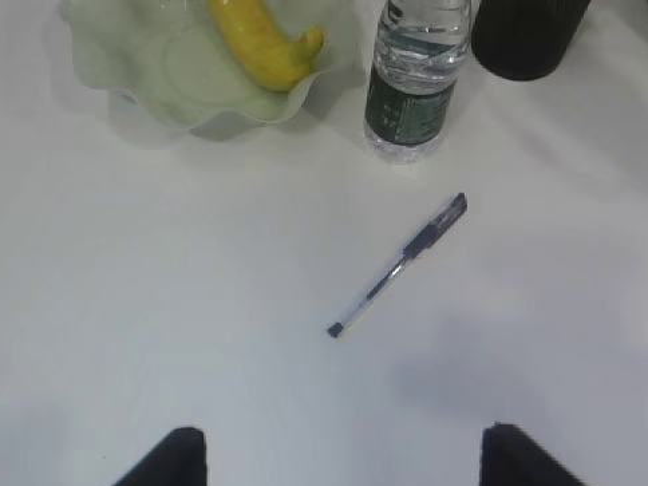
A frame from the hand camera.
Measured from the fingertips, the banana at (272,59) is 42 centimetres away.
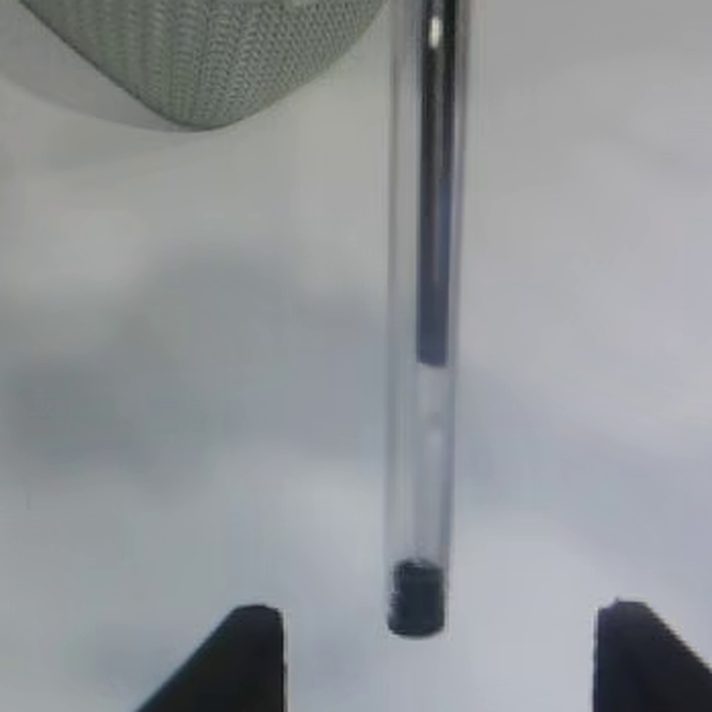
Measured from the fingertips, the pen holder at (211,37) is 33 centimetres away.
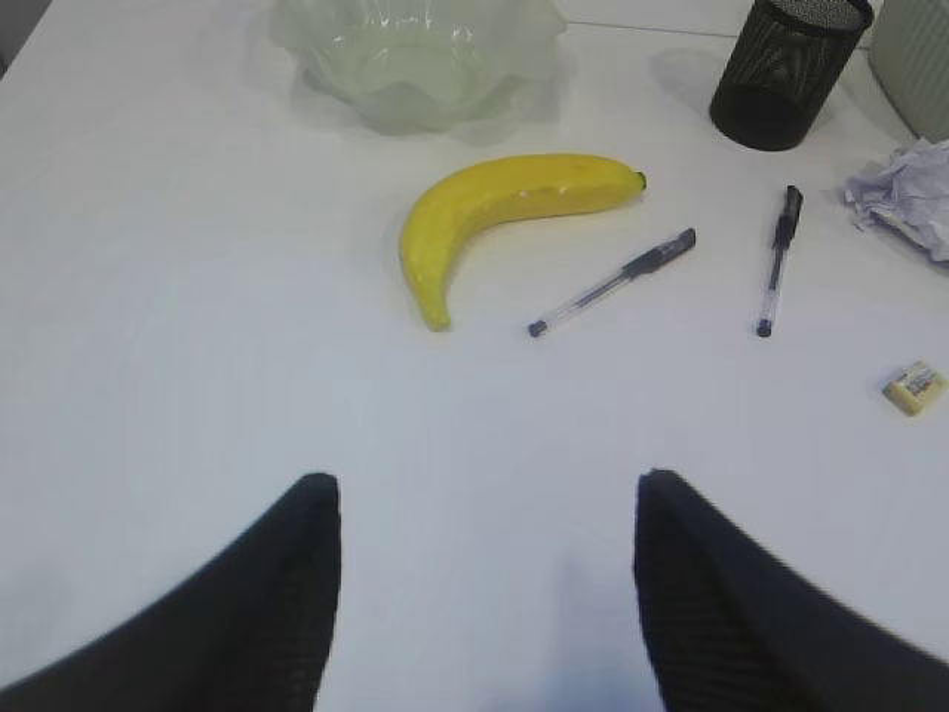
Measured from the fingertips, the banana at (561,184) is 39 centimetres away.
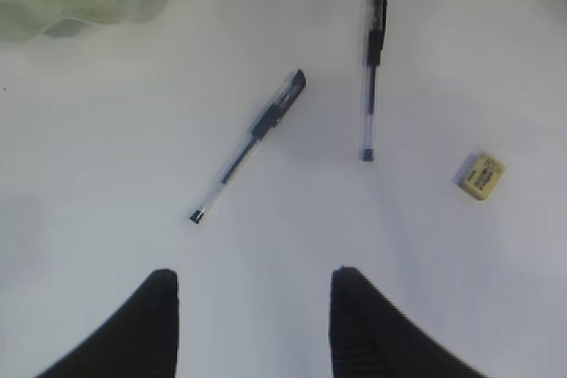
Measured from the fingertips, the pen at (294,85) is 31 centimetres away.
